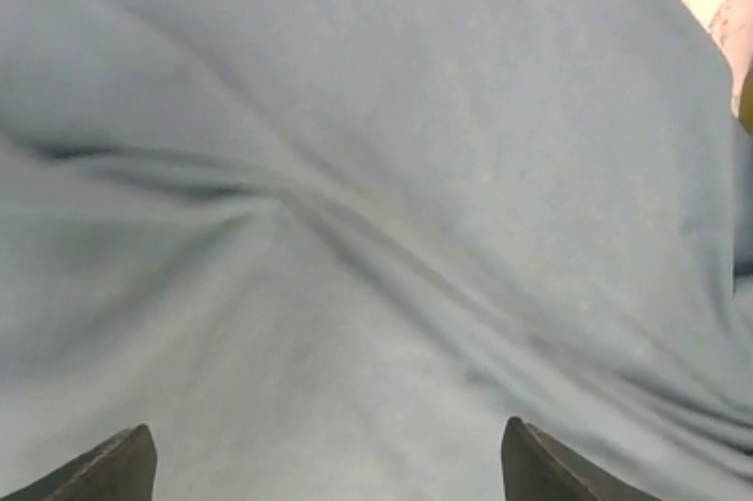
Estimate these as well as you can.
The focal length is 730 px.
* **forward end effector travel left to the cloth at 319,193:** 14 centimeters.
